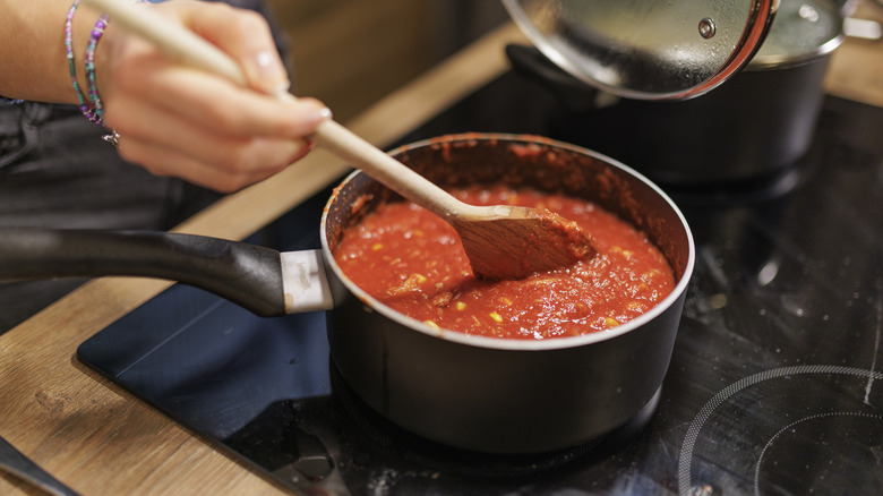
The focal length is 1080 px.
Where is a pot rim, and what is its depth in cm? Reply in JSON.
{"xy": [507, 340], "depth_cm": 47.9}
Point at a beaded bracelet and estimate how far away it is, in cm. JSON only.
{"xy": [92, 65], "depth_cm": 50.3}
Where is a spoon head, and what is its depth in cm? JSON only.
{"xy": [520, 241], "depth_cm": 55.1}
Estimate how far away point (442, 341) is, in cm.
46.8
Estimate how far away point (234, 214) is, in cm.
68.5
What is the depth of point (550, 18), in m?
0.651
